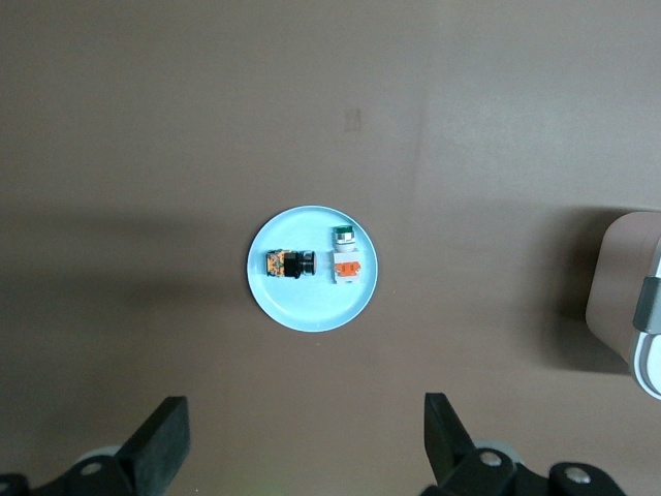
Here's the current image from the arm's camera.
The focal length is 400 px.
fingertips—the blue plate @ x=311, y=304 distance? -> Around 0.427 metres
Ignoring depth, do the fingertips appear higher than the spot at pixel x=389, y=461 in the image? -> Yes
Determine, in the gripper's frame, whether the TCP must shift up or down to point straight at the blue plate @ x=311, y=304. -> Down
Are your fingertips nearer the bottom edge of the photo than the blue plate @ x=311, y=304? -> Yes
